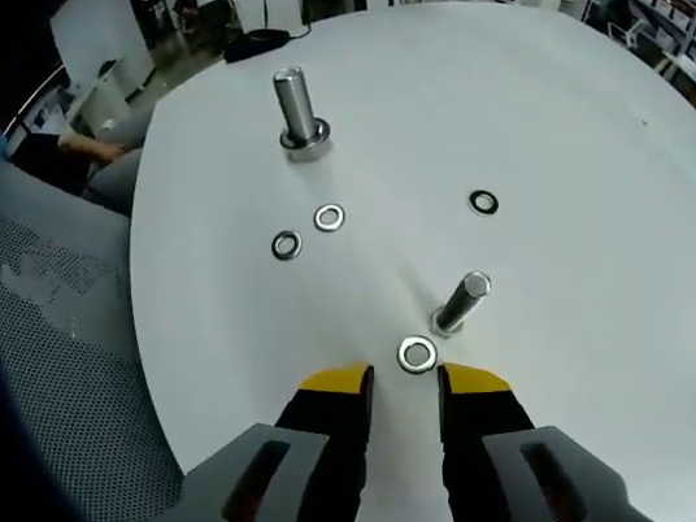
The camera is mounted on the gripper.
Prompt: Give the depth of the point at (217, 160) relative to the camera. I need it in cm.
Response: 21.0 cm

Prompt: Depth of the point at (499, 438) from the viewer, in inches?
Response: 2.2 in

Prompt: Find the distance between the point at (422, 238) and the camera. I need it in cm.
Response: 14.9 cm

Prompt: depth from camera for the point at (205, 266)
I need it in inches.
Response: 6.5 in

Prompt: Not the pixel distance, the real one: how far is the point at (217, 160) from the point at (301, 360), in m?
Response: 0.181 m

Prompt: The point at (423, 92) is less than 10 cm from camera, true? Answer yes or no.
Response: no

